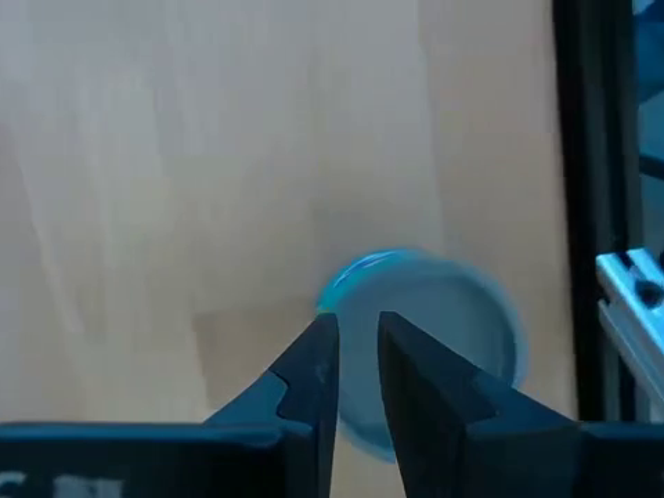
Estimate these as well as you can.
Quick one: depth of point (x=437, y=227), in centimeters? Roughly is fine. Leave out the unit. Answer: 17
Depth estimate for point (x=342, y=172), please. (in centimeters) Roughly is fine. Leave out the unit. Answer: 16
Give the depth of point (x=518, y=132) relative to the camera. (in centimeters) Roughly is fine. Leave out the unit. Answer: 17
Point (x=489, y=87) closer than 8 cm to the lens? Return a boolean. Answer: False
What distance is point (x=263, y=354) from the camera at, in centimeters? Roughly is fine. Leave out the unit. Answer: 16
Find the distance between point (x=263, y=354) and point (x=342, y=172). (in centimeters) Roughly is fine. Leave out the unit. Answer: 7
